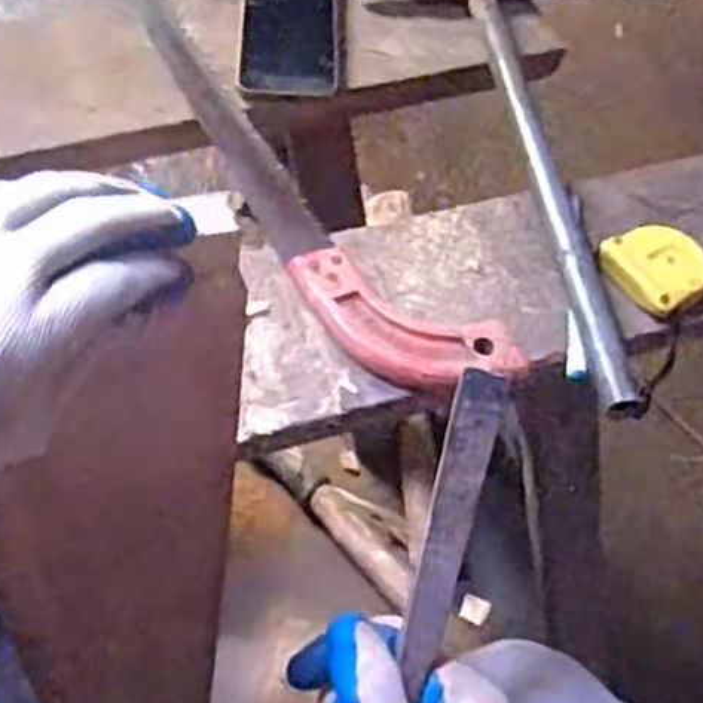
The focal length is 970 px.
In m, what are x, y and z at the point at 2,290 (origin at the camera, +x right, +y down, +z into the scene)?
(-0.111, -0.019, 0.301)

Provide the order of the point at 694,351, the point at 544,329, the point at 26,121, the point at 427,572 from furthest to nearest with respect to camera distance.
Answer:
the point at 694,351 → the point at 26,121 → the point at 544,329 → the point at 427,572

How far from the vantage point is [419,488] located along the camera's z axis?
101.7cm

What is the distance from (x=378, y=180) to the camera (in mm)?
1300

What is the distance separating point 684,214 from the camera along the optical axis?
26.65 inches

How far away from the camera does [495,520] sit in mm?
1006

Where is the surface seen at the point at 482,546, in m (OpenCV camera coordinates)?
(0.130, 0.194, 1.015)

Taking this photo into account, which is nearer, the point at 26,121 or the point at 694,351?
the point at 26,121

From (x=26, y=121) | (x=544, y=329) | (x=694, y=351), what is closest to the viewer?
(x=544, y=329)

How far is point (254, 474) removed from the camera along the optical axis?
1.05 metres

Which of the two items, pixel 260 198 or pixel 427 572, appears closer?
pixel 427 572

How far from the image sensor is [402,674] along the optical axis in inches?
16.05

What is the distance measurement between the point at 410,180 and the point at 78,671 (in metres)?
0.76

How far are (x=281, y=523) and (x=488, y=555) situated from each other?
21.4cm

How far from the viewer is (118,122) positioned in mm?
690

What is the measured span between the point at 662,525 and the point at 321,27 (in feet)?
2.27

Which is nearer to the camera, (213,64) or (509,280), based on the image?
(509,280)

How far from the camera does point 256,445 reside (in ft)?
1.81

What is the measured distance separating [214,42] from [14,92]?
0.515 ft

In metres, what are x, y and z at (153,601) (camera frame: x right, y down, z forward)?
(-0.181, 0.227, 0.900)

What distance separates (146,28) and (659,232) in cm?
40.8

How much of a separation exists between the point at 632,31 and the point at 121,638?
1186mm

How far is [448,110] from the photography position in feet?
4.72
